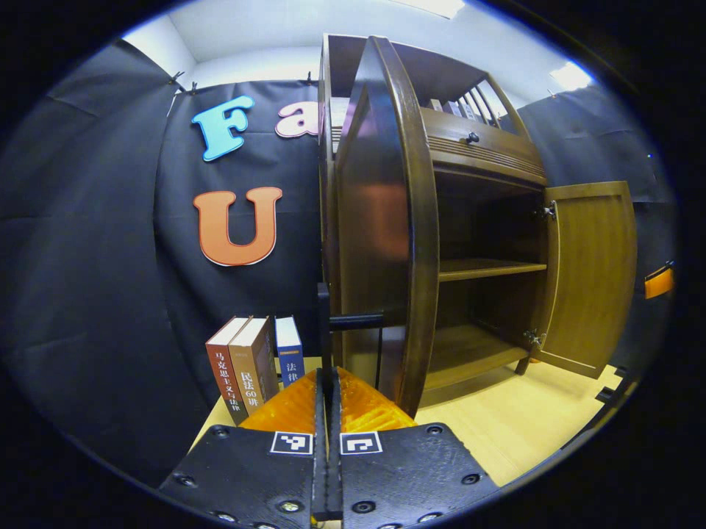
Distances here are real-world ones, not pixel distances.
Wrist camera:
The segment joining point [173, 123] and point [209, 238] has a length of 60.0 centimetres.
The depth at point [247, 343] is 32.5 centimetres.
In camera coordinates, point [269, 211] has a depth of 75.6 centimetres.
The distance from the camera to point [209, 238] is 69.3 centimetres.
The segment joining point [205, 230] and point [300, 369] has a length of 63.5 centimetres.
